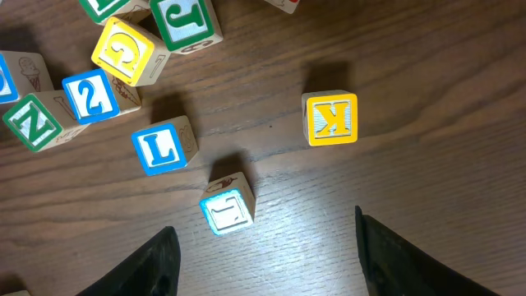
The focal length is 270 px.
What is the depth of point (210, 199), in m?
0.18
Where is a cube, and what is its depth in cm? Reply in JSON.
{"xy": [329, 106], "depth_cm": 16.0}
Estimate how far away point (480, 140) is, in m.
0.19
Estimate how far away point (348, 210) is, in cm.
21.2
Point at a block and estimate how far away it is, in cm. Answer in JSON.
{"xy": [25, 75], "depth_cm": 17.1}
